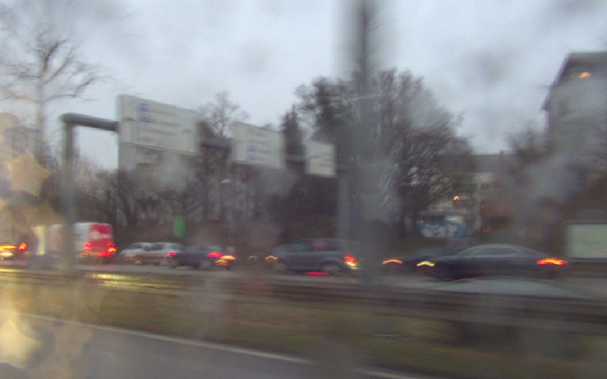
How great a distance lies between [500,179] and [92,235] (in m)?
27.6

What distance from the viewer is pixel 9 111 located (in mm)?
19935

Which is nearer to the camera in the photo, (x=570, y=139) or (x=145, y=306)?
(x=145, y=306)

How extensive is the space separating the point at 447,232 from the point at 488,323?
64.4 metres

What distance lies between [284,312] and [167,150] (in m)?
15.0

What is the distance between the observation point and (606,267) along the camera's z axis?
2990 cm

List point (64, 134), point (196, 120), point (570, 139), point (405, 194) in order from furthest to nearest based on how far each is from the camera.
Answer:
point (405, 194)
point (570, 139)
point (196, 120)
point (64, 134)

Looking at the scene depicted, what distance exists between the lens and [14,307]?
11.0 m

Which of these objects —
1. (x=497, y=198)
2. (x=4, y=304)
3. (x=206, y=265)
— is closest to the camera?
(x=4, y=304)

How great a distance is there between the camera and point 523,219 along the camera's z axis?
42197mm

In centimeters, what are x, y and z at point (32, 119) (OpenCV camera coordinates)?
(-925, -234, 1841)

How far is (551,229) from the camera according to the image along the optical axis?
122 feet

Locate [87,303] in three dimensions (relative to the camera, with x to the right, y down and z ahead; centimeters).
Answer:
(-450, 229, 1116)

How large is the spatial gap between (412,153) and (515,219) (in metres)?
9.50

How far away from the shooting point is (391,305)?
23.5ft

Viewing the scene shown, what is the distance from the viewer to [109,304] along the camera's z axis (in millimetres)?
10873

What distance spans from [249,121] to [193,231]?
2578 centimetres

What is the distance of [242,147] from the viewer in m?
28.2

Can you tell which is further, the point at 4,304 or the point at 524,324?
the point at 4,304

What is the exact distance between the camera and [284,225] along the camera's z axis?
42.9m

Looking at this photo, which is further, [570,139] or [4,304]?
[570,139]

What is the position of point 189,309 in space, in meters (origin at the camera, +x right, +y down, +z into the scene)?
(-2.26, 2.30, 10.76)

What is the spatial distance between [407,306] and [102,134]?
18427 millimetres
